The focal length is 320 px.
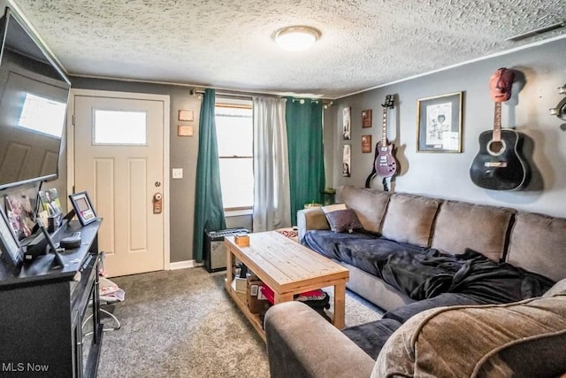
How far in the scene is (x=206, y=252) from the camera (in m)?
3.86

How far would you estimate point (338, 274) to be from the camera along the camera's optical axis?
2.23 meters

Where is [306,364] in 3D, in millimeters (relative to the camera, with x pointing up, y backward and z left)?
(-599, -1095, -80)

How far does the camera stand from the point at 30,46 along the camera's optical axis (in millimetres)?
1650

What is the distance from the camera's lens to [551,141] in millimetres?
2383

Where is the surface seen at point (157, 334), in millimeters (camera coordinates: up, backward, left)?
(-1097, -2420, 947)

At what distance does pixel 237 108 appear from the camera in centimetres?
415

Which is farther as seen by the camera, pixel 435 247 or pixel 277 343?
pixel 435 247

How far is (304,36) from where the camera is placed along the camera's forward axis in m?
2.17

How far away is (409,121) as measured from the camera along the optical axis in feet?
11.7

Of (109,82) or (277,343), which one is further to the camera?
(109,82)

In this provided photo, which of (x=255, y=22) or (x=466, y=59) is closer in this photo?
(x=255, y=22)

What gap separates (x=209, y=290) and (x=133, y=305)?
2.28 feet

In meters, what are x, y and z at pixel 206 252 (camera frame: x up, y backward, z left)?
(-0.77, -3.86, 0.92)

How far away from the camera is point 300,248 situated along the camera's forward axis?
2805 mm

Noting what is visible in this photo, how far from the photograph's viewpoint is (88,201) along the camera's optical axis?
8.07 feet

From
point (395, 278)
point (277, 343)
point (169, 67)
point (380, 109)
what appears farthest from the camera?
point (380, 109)

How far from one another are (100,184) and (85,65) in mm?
1214

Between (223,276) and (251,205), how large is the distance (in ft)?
3.47

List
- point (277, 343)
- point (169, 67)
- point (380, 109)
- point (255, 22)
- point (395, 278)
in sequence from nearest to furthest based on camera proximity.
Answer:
point (277, 343) < point (255, 22) < point (395, 278) < point (169, 67) < point (380, 109)

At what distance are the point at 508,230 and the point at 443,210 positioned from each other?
1.87 ft

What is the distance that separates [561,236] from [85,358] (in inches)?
118

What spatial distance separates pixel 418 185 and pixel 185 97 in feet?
9.36
